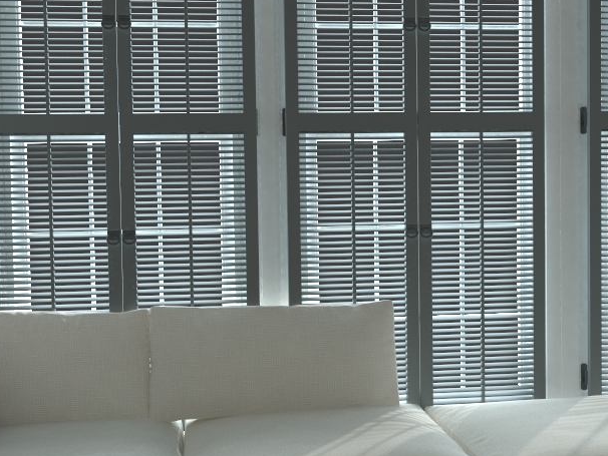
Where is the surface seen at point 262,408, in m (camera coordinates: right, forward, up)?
(-0.13, 2.73, -0.55)

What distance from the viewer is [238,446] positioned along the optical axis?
7.89 feet

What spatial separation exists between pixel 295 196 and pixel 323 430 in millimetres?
763

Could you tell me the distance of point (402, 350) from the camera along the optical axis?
115 inches

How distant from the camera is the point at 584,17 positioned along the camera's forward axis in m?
3.02

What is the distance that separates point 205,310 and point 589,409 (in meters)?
1.22

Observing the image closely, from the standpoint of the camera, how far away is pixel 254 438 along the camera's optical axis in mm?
2469

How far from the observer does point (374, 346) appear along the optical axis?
2793mm

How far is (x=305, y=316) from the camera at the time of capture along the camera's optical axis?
9.21ft

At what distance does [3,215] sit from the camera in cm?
284

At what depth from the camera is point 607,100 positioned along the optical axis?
118 inches

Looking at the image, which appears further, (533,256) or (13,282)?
(533,256)

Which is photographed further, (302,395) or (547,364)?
(547,364)

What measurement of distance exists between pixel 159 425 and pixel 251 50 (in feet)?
3.92

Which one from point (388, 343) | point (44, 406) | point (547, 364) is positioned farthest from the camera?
point (547, 364)

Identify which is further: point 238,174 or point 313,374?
point 238,174

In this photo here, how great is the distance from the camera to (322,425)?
8.42 feet

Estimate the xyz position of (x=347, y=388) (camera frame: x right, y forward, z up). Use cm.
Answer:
(14, 275, -50)

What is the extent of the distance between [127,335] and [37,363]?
275 millimetres

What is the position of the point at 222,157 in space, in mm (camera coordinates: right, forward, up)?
(-260, 2838, 224)

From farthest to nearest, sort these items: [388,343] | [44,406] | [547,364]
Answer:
1. [547,364]
2. [388,343]
3. [44,406]

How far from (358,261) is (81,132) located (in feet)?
3.18

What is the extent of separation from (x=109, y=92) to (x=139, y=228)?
1.42 feet
